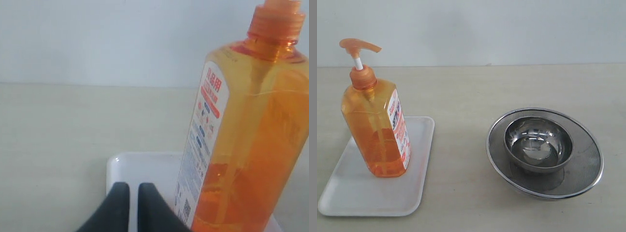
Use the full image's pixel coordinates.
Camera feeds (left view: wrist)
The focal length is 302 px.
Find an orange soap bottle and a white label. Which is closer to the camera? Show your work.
Orange soap bottle: at (256, 154), depth ≈ 24.6 cm
White label: at (201, 135), depth ≈ 27.5 cm
Depths: 24.6 < 27.5
Answer: orange soap bottle
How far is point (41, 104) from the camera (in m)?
0.584
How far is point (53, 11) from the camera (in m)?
0.578
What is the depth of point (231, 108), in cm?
22.7
